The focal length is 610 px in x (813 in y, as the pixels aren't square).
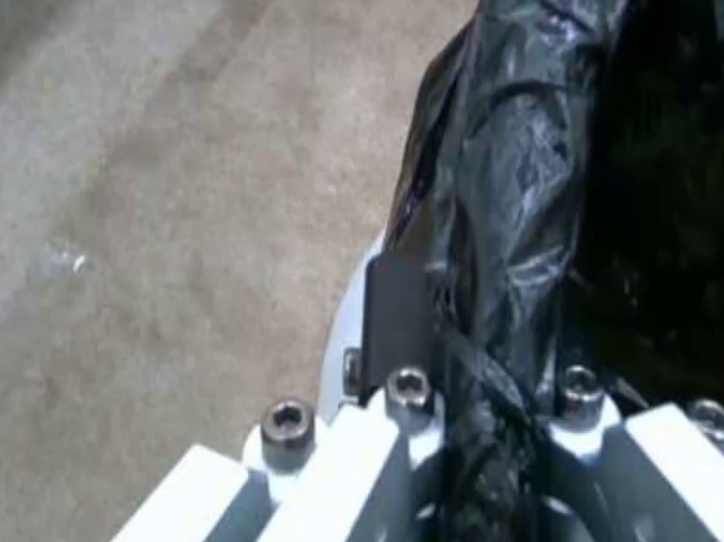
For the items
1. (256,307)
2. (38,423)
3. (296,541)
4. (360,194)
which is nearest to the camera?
(296,541)

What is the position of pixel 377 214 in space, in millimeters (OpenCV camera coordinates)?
(18, -49, 711)

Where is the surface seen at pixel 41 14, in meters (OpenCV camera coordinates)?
(-0.368, -0.223, 0.723)

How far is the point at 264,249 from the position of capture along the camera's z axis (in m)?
0.65

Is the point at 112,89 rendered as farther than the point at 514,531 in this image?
Yes

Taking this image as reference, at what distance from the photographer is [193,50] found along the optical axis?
762 mm

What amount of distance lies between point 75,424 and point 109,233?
153mm

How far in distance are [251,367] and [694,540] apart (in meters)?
0.54

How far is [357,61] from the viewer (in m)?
0.84

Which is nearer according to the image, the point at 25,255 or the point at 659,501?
the point at 659,501

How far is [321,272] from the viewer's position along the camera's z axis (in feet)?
2.17

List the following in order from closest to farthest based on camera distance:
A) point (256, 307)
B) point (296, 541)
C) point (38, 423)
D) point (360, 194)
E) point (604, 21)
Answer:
1. point (296, 541)
2. point (604, 21)
3. point (38, 423)
4. point (256, 307)
5. point (360, 194)

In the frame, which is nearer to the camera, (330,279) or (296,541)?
(296,541)

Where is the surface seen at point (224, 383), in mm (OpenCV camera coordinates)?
(-124, 76, 572)

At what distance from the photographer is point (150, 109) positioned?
0.70m

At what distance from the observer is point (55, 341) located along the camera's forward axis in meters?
0.55

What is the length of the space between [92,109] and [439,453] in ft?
2.21

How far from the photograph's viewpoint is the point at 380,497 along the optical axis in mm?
81

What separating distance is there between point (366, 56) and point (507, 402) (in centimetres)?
79.4

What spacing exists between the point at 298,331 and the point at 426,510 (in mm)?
529

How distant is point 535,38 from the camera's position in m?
0.11

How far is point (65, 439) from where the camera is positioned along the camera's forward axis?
51.2cm

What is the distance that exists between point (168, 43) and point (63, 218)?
235 millimetres
